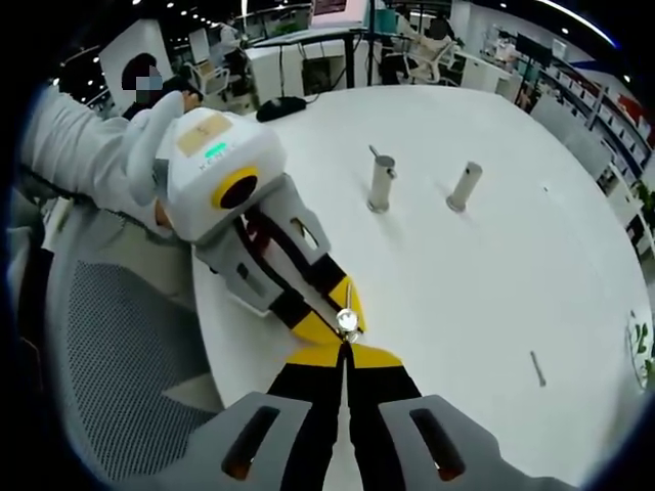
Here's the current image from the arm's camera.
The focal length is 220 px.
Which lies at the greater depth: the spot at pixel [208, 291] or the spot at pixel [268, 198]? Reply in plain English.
The spot at pixel [208, 291] is deeper.
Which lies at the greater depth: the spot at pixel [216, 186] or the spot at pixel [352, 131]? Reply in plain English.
The spot at pixel [352, 131] is deeper.
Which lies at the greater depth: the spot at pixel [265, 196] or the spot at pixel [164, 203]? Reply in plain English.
The spot at pixel [265, 196] is deeper.
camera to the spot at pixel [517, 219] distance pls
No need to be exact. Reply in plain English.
Looks like 226 millimetres.
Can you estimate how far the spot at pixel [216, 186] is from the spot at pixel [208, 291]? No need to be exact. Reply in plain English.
~160 millimetres
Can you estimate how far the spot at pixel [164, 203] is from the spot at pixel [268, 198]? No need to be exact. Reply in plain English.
~70 millimetres
